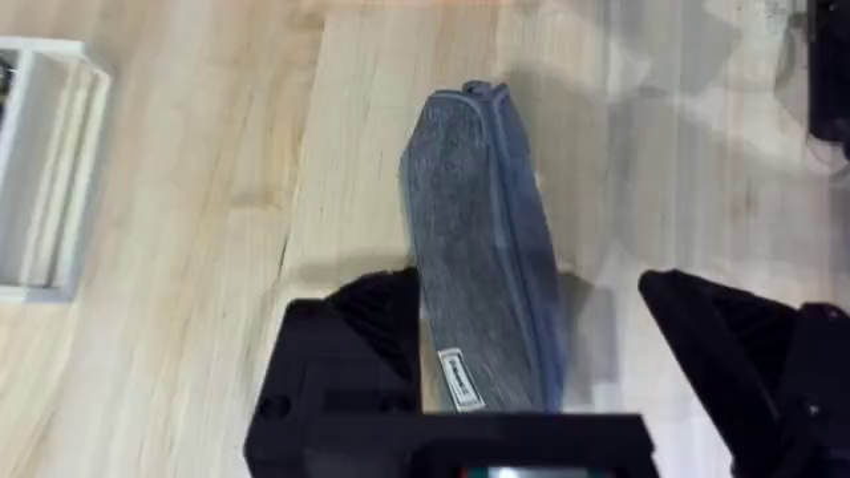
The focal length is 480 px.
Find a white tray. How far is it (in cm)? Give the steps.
Location: (47, 174)
Edge pixels: (55, 40), (55, 298)
Size in the image = 298 − 40 = 258 px
Real size ≈ 18.1 cm
Depth = focal length × real size ÷ size in the image = 480 × 18.1 ÷ 258 = 33.7 cm
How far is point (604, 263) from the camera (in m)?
0.348
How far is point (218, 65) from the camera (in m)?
0.380
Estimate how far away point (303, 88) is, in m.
0.376
